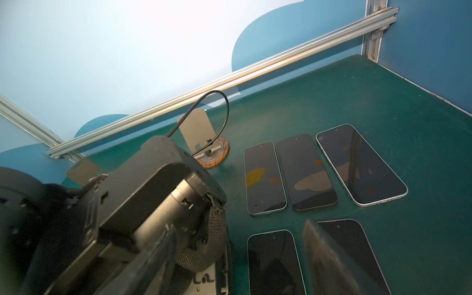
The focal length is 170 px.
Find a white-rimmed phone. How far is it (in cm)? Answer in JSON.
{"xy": [372, 183], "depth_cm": 25.0}
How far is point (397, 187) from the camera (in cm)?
23.5
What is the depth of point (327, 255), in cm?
7.1
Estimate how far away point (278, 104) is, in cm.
47.6
